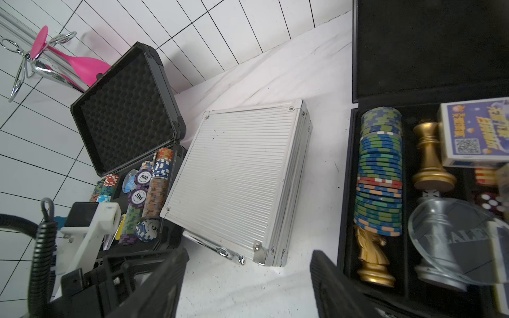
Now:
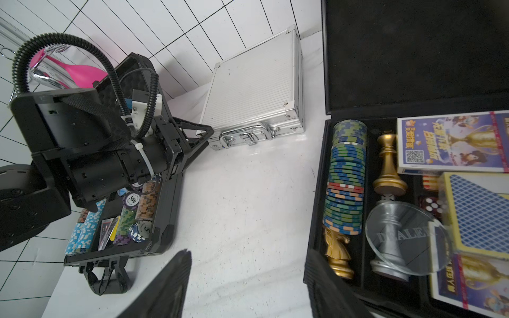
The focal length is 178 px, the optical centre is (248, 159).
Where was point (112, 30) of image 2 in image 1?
[116, 20]
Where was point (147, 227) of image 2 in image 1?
[155, 226]
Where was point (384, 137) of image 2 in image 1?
[422, 126]
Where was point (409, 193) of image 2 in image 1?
[459, 189]
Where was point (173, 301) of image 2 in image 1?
on the gripper
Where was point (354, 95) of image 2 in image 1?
[385, 80]
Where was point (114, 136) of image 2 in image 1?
moved
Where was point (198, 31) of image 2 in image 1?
[206, 20]
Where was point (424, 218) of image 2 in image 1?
[481, 217]
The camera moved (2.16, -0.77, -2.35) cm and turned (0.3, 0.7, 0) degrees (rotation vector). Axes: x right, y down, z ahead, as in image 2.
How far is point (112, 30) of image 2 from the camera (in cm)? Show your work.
Same point in image 1: (116, 20)
Lens distortion: small, but non-square pixels can throw off triangulation
Depth ≈ 48.0 cm
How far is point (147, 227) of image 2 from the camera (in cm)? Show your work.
Same point in image 1: (155, 226)
Lens distortion: small
Without the rotation = (155, 226) rotated by (-0.3, -0.7, 0) degrees = (152, 228)
Disparity in x = 152 - 147 = 5 px, too small to triangulate
Depth ≈ 33.9 cm
